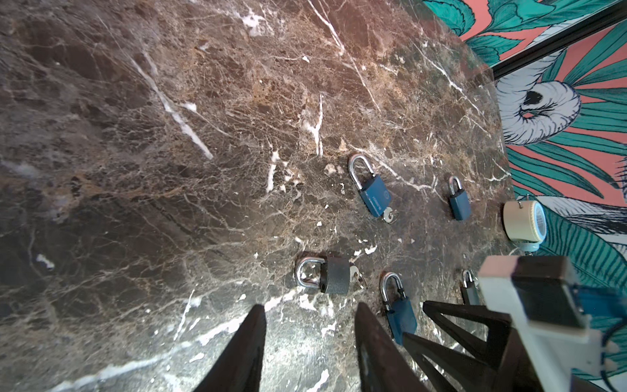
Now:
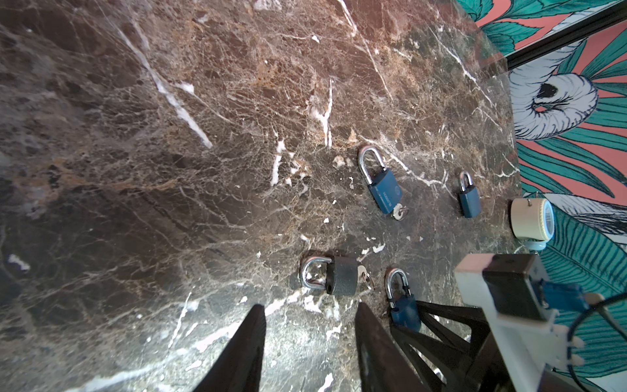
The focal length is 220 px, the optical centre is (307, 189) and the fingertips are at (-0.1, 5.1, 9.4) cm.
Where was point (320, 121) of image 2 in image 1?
[311, 132]
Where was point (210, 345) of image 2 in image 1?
[211, 339]
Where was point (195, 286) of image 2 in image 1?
[198, 284]
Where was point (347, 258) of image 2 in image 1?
[339, 259]
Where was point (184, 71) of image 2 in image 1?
[188, 92]
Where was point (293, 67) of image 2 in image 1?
[285, 85]
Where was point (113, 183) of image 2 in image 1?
[125, 191]
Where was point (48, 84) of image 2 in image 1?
[72, 108]
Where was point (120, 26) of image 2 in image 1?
[132, 56]
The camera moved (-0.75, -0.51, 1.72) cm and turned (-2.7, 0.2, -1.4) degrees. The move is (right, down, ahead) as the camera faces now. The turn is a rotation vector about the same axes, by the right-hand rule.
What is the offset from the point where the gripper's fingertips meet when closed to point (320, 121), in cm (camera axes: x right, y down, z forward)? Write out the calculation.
Same point in image 1: (311, 132)
Lens distortion: small
Corrected for the turn = (311, 132) rotated by (2.7, -0.2, 1.4) degrees = (312, 121)
Shift in x = 312 - 320 = -8 px, too small to triangulate
Depth ≈ 22.1 cm
Right of the camera ≈ 1.4 cm
Down from the camera ≈ -6.4 cm
From the fingertips = (right, down, depth) - fingertips = (1.4, -6.4, 22.1) - (-0.1, 5.1, 9.4) = (1.5, -11.5, 12.7) cm
Between the fingers? no
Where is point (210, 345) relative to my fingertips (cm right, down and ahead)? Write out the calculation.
Same point in image 1: (211, 339)
Lens distortion: small
Corrected for the turn = (211, 339) rotated by (2.7, -0.2, 1.4) degrees = (210, 322)
Shift in y = 322 - 345 = -23 px
Pixels from centre = 322 - 189 = 133 px
Depth = (focal length · move down - pixels from centre · move ahead) / shift = (220 · (-0.51) - 133 · 1.72) / (-23) = (-112.2 - 228.76) / (-23) = -340.96 / (-23) = 14.8 cm
Right of the camera ≈ -6.5 cm
Down from the camera ≈ 9.8 cm
From the fingertips = (right, down, depth) - fingertips = (-6.5, 9.8, 14.8) - (-0.1, 5.1, 9.4) = (-6.4, 4.7, 5.4) cm
Between the fingers? no
